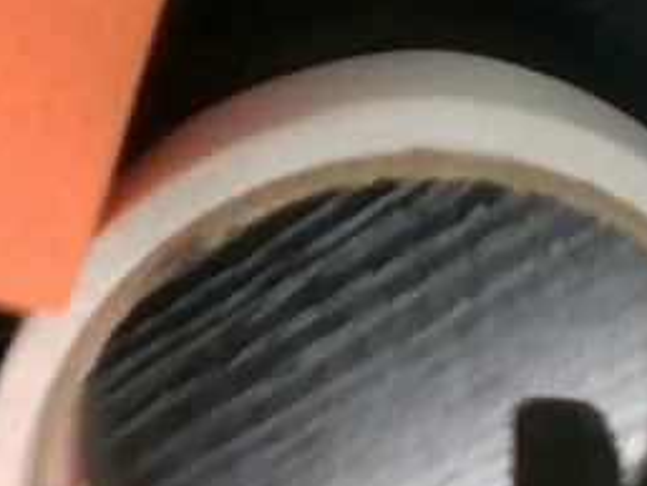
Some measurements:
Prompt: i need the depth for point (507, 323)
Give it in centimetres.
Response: approximately 19.1 cm

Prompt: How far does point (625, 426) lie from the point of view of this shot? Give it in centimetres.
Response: approximately 19.6 cm

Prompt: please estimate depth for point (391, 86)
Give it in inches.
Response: approximately 6.3 in

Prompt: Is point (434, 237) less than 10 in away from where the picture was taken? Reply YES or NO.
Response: YES

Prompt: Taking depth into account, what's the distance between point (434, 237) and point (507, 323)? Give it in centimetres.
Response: approximately 1.5 cm

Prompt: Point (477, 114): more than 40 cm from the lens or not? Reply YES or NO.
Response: NO

